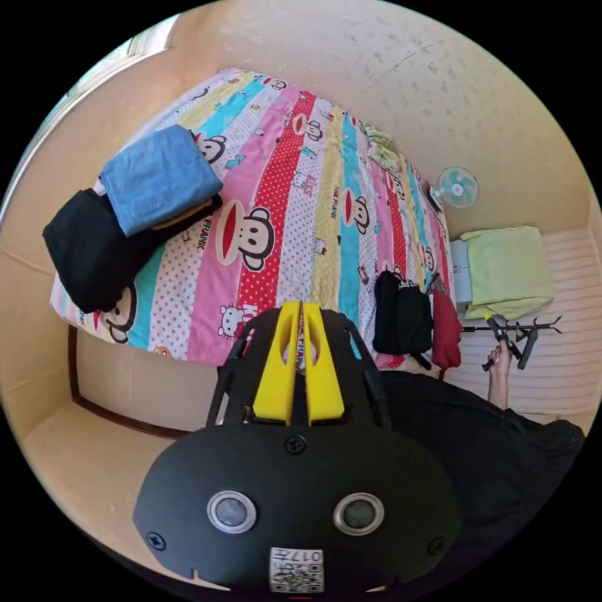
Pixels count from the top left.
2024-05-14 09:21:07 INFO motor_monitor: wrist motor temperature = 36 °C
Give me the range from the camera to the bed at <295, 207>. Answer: Its depth is about 556 mm.
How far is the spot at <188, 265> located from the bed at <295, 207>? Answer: approx 396 mm
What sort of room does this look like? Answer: A bedroom
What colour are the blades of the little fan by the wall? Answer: The fan's blades are teal.
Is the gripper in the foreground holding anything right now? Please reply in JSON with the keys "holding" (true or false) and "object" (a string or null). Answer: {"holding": false, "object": null}
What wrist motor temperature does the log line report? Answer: The log reports a wrist motor temperature of 36 °C.
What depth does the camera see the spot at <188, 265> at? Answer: Its depth is about 407 mm.
